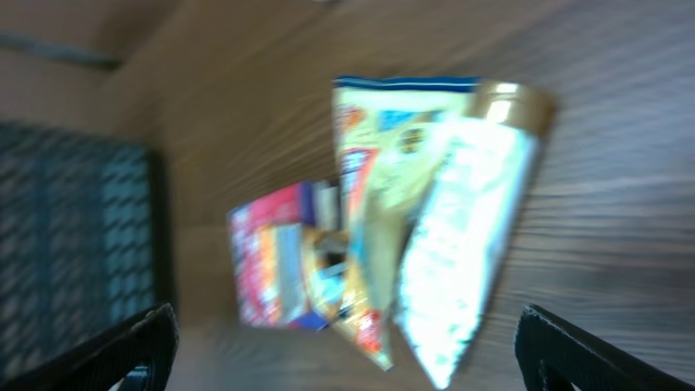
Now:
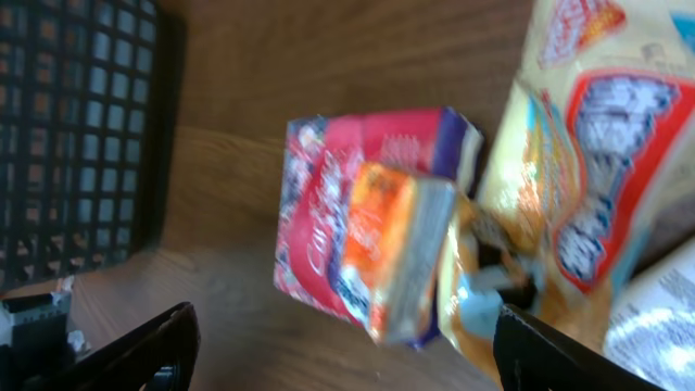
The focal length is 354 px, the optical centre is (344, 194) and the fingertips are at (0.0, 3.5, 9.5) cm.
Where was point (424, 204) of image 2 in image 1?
[281, 239]
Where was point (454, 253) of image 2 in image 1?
[313, 262]
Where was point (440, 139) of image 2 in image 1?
[302, 199]
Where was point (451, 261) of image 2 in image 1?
[312, 267]
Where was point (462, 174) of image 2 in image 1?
[324, 216]
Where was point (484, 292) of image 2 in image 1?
[331, 276]
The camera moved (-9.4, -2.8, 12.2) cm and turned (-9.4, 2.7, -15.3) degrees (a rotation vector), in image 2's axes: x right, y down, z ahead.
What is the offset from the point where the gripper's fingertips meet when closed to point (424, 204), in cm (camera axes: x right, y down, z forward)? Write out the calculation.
In image 1: (281, 239)
Lens distortion: small
Corrected for the turn = (281, 239) rotated by (9.4, -2.7, 15.3) degrees = (262, 161)
Shift in x = 262 - 424 = -162 px
Pixels from centre = 262 - 344 = -82 px
Depth = (focal length * move right - pixels from centre * move ahead) / shift = (354 * (-9.4) - (-82) * 12.2) / (-162) = (-3327.6 - (-1000.4)) / (-162) = -2327.2 / (-162) = 14.4 cm
Right of the camera = (x - centre x) * depth / focal length = (424 - 344) * 14.4 / 354 = 3.3 cm
Down from the camera = (y - centre y) * depth / focal length = (204 - 194) * 14.4 / 354 = 0.4 cm
Offset = (right, down, depth) - fingertips = (3.3, 0.4, 14.4) - (0.0, 3.5, 9.5) = (3.3, -3.1, 4.9) cm
Between the fingers? no
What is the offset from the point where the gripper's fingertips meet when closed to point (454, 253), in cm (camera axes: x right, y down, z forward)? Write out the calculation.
In image 1: (313, 262)
Lens distortion: small
Corrected for the turn = (313, 262) rotated by (9.4, -2.7, 15.3) degrees = (288, 191)
Shift in x = 288 - 454 = -166 px
Pixels from centre = 288 - 344 = -56 px
Depth = (focal length * move right - pixels from centre * move ahead) / shift = (354 * (-9.4) - (-56) * 12.2) / (-166) = (-3327.6 - (-683.2)) / (-166) = -2644.4 / (-166) = 15.9 cm
Right of the camera = (x - centre x) * depth / focal length = (454 - 344) * 15.9 / 354 = 4.9 cm
Down from the camera = (y - centre y) * depth / focal length = (253 - 194) * 15.9 / 354 = 2.6 cm
Offset = (right, down, depth) - fingertips = (4.9, 2.6, 15.9) - (0.0, 3.5, 9.5) = (4.9, -0.9, 6.4) cm
Between the fingers? no
